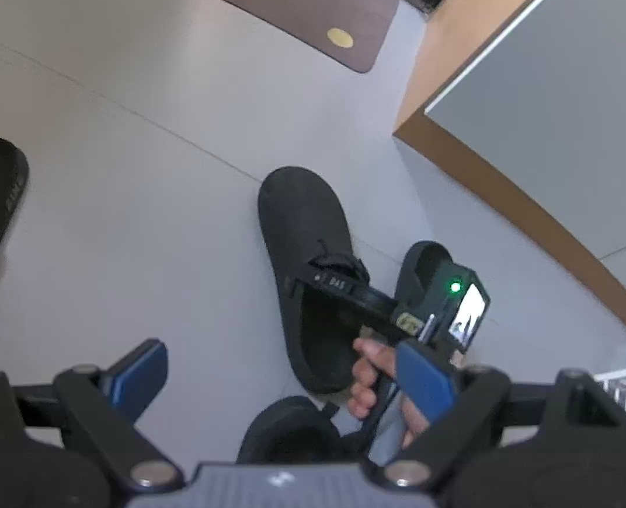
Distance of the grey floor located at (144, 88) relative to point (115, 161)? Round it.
roughly 0.14 m
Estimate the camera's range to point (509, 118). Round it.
I'd estimate 0.60 m.
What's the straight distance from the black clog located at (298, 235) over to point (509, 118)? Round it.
Just about 0.38 m.
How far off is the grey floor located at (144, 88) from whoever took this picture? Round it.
About 0.58 m.
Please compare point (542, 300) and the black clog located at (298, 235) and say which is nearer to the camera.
That would be the black clog located at (298, 235).
